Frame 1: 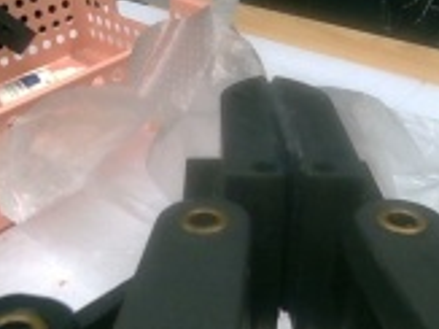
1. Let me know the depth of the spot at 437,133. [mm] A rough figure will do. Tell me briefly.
401 millimetres from the camera.
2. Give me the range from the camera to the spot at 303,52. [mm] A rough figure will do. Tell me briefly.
Approximately 544 millimetres.
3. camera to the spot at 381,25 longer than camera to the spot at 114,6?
yes
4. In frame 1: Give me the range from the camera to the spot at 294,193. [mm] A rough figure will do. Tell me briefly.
82 millimetres.
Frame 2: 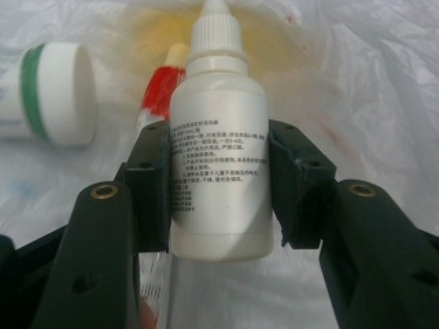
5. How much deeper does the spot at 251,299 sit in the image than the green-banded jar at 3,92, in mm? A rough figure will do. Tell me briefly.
20 millimetres behind.
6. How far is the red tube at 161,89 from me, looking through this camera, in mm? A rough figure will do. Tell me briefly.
Roughly 131 millimetres.
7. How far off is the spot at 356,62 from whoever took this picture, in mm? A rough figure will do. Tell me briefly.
Close to 184 millimetres.
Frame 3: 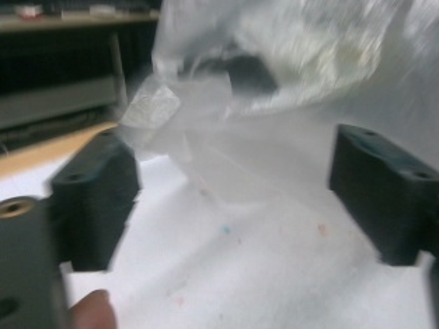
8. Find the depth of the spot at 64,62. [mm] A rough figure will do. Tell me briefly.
1604 millimetres or so.
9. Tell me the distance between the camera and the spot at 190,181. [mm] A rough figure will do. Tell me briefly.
Maybe 398 millimetres.
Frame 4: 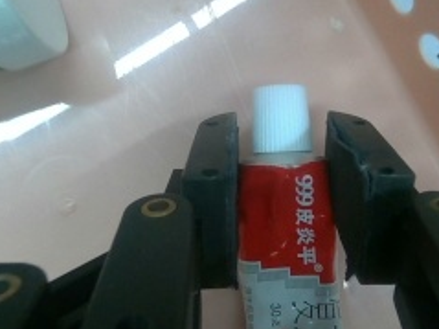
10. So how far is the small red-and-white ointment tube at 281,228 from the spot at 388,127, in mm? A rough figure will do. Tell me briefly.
Close to 48 millimetres.
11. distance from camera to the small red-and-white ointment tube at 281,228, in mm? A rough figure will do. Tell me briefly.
Close to 84 millimetres.
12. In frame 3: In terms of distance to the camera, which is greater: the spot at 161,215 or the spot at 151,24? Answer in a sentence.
The spot at 151,24 is more distant.
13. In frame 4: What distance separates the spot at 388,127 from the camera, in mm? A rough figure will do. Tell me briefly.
Approximately 108 millimetres.
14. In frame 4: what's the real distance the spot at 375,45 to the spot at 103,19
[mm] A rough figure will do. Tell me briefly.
About 75 millimetres apart.
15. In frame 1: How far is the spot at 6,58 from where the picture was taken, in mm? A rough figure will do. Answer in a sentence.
It's roughly 531 millimetres from the lens.
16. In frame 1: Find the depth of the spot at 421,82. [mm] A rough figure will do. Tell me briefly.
About 476 millimetres.
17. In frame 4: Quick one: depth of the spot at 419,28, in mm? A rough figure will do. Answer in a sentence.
It's about 89 millimetres away.
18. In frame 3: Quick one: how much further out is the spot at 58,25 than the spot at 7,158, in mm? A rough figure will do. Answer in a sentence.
The spot at 58,25 is 613 millimetres farther back.
